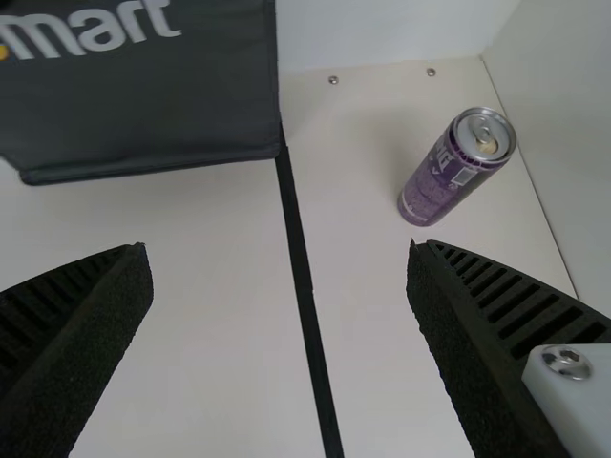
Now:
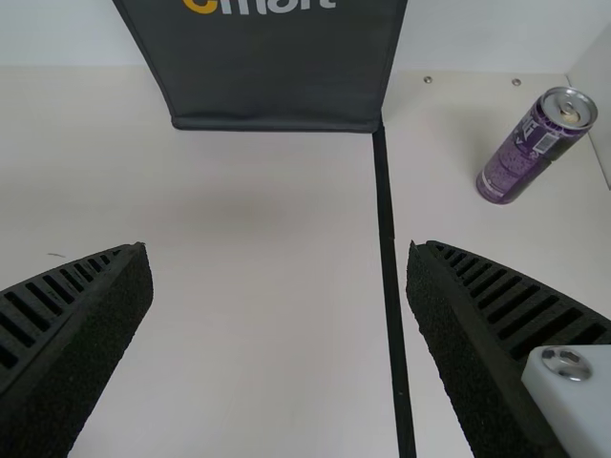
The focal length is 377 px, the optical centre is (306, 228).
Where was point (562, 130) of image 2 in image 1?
[480, 164]
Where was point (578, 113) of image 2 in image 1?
[495, 140]
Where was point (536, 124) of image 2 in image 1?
[451, 157]
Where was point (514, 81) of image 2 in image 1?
[428, 71]
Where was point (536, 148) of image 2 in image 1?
[454, 180]
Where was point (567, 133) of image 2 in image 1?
[486, 167]
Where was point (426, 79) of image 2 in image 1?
[331, 80]
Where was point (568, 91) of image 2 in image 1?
[483, 111]
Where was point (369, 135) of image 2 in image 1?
[271, 160]
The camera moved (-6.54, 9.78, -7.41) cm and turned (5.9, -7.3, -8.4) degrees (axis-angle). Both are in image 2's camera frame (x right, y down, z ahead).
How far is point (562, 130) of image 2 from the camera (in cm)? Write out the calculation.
In image 1: (480, 164)
Lens distortion: small
With the camera's turn undone = (480, 164) rotated by (-5.9, 7.3, 8.4) degrees = (545, 231)
Parallax in y = 231 - 130 = 101 px
Pixels from centre = 231 - 228 = 3 px
Depth = (focal length * move down - pixels from centre * move ahead) / parallax = (377 * 9.78 - 3 * (-7.41)) / 101 = (3687.06 - (-22.23)) / 101 = 3709.29 / 101 = 36.7 cm
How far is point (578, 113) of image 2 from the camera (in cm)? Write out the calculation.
In image 1: (495, 140)
Lens distortion: small
With the camera's turn undone = (495, 140) rotated by (-5.9, 7.3, 8.4) degrees = (565, 209)
Parallax in y = 209 - 113 = 96 px
Pixels from centre = 209 - 228 = -19 px
Depth = (focal length * move down - pixels from centre * move ahead) / parallax = (377 * 9.78 - (-19) * (-7.41)) / 96 = (3687.06 - 140.79) / 96 = 3546.27 / 96 = 36.9 cm
